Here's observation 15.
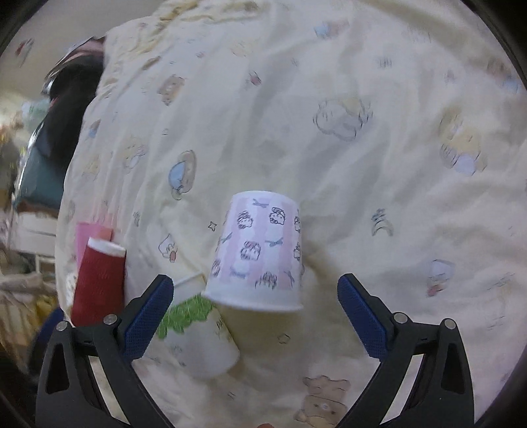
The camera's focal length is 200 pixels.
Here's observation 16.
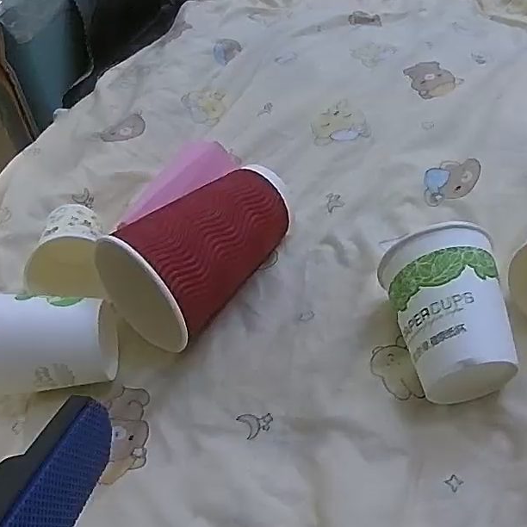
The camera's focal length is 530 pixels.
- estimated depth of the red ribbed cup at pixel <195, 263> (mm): 313
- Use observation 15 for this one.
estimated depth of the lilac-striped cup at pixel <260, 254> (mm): 114
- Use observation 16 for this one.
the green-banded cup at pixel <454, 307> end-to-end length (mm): 99
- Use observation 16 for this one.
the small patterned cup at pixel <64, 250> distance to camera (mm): 332
